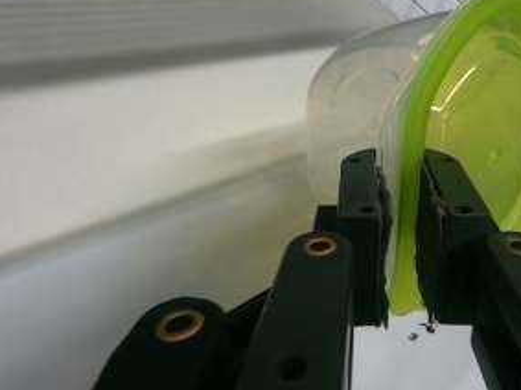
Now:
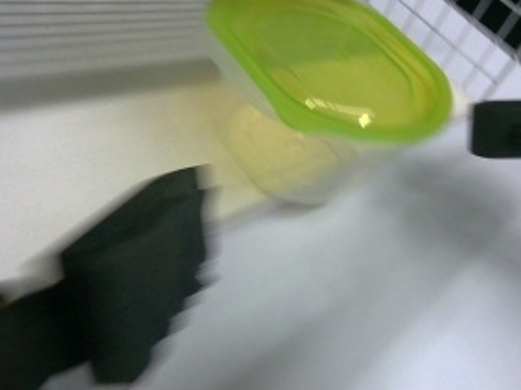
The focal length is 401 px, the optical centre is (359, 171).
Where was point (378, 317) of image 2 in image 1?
hidden
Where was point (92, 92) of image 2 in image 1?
[90, 75]
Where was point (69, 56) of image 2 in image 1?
[71, 43]
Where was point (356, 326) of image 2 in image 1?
hidden
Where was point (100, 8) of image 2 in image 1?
[102, 0]
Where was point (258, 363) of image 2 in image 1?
hidden
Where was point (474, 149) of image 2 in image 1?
moved
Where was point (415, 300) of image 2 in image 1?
hidden
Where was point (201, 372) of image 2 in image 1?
hidden
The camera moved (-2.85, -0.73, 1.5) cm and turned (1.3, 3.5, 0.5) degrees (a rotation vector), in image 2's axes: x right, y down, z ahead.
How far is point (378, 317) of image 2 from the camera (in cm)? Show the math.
Same point in image 1: hidden, so can't triangulate
Depth ≈ 18.1 cm
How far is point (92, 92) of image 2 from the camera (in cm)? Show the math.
Same point in image 1: (90, 75)
Lens distortion: small
Without the rotation = (90, 75) rotated by (-1.3, -3.5, -0.5) degrees = (54, 83)
Shift in x = 54 − 92 = -38 px
Pixels from centre = 54 − 359 = -305 px
Depth = (focal length × move right − pixels from centre × move ahead) / shift = (401 × (-2.85) − (-305) × 1.5) / (-38) = (-1142.85 − (-457.5)) / (-38) = -685.35 / (-38) = 18.0 cm
